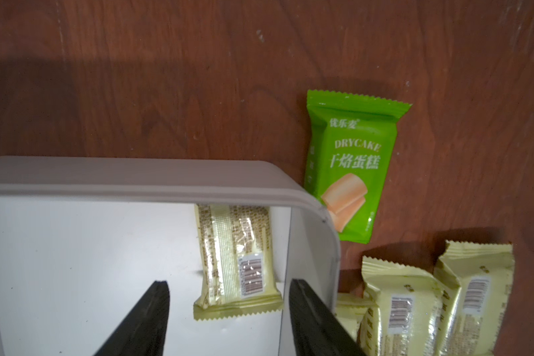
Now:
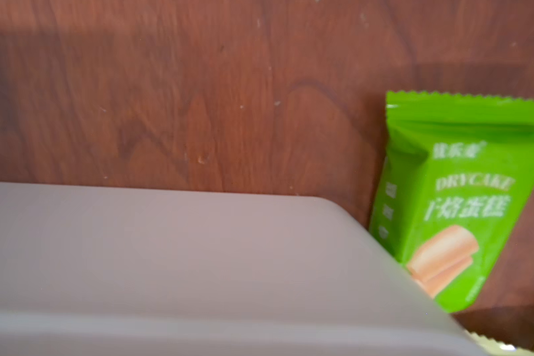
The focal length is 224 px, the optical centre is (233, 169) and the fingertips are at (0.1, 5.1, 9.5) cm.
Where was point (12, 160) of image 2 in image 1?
[70, 136]
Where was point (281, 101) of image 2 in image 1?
[245, 99]
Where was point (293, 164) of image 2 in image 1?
[254, 140]
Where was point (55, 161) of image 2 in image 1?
[98, 137]
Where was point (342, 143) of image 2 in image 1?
[284, 126]
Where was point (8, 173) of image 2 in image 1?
[66, 146]
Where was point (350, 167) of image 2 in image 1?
[290, 141]
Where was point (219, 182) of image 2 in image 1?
[207, 152]
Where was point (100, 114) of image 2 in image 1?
[131, 107]
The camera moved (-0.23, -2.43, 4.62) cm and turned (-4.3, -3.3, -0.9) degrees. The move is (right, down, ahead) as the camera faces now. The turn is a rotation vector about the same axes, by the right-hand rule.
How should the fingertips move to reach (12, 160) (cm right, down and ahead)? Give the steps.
In image 1: (70, 136)
Lens distortion: small
Without the rotation = (70, 136) rotated by (4.3, 3.3, 0.9) degrees = (88, 118)
Disparity in x = 88 − 12 = 76 px
Pixels from centre = 88 − 233 = -145 px
Depth = (focal length × move right − pixels from centre × move ahead) ÷ disparity = (224 × (-0.23) − (-145) × 4.62) ÷ 76 = (-51.52 − (-669.9)) ÷ 76 = 618.38 ÷ 76 = 8.1 cm
Right of the camera = (x − centre x) × depth ÷ focal length = (12 − 233) × 8.1 ÷ 224 = -8.0 cm
Down from the camera = (y − centre y) × depth ÷ focal length = (160 − 169) × 8.1 ÷ 224 = -0.3 cm
From the fingertips = (right, down, depth) − fingertips = (-8.0, -0.3, 8.1) − (0.1, 5.1, 9.5) = (-8.1, -5.4, -1.4) cm
Between the fingers? no
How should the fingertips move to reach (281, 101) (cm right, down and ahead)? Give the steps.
In image 1: (245, 99)
Lens distortion: small
Without the rotation = (245, 99) rotated by (4.3, 3.3, 0.9) degrees = (260, 80)
Disparity in x = 260 − 281 = -21 px
Pixels from centre = 260 − 233 = 27 px
Depth = (focal length × move right − pixels from centre × move ahead) ÷ disparity = (224 × (-0.23) − 27 × 4.62) ÷ (-21) = (-51.52 − 124.74) ÷ (-21) = -176.26 ÷ (-21) = 8.4 cm
Right of the camera ≈ 1.8 cm
Down from the camera ≈ -2.3 cm
From the fingertips = (right, down, depth) − fingertips = (1.8, -2.3, 8.4) − (0.1, 5.1, 9.5) = (1.7, -7.4, -1.1) cm
Between the fingers? no
